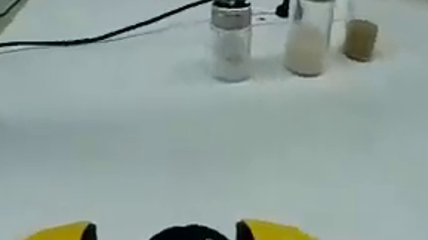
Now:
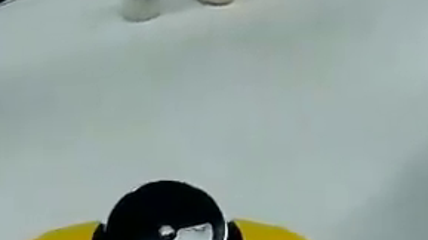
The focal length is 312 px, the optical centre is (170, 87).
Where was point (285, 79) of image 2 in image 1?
[354, 161]
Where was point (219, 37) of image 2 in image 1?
[300, 110]
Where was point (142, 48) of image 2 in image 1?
[224, 109]
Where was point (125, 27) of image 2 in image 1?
[213, 85]
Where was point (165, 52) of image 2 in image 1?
[244, 117]
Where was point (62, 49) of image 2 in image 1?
[149, 97]
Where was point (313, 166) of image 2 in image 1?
out of view
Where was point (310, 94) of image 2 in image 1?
[375, 180]
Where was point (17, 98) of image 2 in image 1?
[96, 134]
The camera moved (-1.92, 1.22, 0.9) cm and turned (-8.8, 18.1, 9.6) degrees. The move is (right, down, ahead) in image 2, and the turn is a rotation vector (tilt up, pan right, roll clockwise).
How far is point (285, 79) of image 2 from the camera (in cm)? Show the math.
Same point in image 1: (354, 161)
Lens distortion: too large to triangulate
Depth by eye: about 27.8 cm
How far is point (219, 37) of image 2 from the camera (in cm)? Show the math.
Same point in image 1: (300, 110)
Lens distortion: too large to triangulate
Depth by eye: about 32.4 cm
